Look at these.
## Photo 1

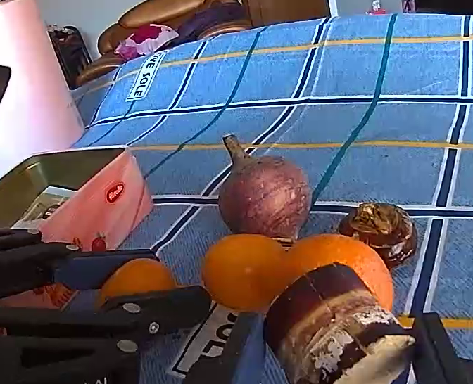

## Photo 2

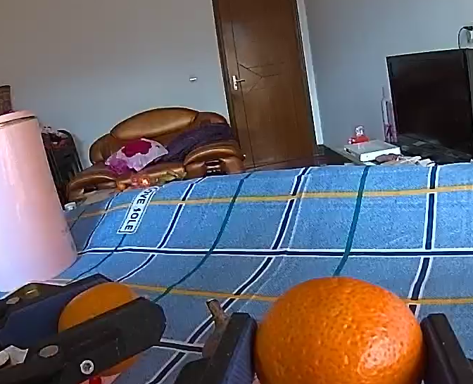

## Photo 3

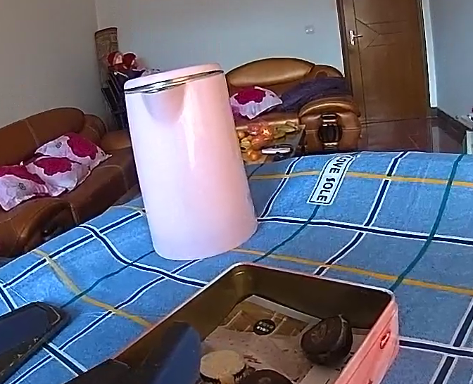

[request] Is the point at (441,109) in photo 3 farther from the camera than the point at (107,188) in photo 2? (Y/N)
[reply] Y
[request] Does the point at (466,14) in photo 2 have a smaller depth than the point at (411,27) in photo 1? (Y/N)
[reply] N
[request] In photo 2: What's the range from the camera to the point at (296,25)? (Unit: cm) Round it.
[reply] ~439 cm
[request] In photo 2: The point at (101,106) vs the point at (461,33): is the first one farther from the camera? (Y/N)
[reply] Y
